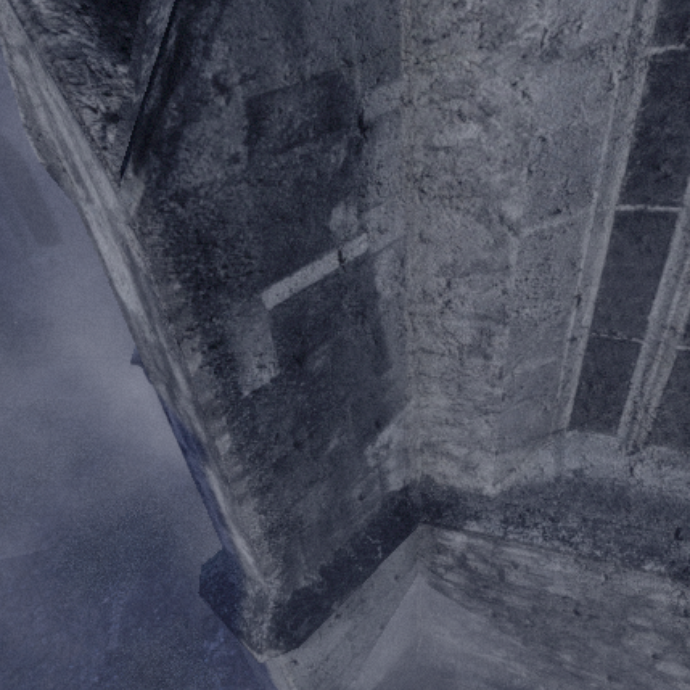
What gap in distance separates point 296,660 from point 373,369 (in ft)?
6.01

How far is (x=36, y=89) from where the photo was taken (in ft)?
4.99

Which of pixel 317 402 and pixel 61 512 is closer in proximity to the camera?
pixel 317 402

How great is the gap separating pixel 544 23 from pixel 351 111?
68 centimetres

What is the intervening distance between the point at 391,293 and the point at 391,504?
57.2 inches

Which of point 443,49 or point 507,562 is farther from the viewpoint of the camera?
point 507,562

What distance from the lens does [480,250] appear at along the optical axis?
242cm

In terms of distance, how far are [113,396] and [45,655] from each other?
15.3ft

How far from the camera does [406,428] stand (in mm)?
3041

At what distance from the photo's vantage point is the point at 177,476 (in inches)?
278

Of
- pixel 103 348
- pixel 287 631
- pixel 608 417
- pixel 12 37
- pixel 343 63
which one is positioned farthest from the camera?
pixel 103 348

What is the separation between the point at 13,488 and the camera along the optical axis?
6.78 metres

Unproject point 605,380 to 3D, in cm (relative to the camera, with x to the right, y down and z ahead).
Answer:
(138, 21, 290)

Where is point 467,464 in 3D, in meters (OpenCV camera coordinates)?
(0.74, 0.75, 3.19)

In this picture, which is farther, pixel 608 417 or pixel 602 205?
pixel 608 417

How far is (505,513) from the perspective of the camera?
10.5 feet

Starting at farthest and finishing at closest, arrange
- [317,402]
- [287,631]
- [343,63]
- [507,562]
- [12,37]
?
[507,562] → [287,631] → [317,402] → [343,63] → [12,37]

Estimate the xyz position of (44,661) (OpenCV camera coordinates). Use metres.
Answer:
(-3.25, 3.43, 4.96)

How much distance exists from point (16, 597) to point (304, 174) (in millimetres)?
6498

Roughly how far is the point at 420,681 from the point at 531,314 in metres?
3.62

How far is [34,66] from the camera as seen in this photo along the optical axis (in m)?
1.44

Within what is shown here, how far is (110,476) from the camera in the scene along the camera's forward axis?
6.89 metres

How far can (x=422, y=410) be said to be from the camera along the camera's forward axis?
3.07 m
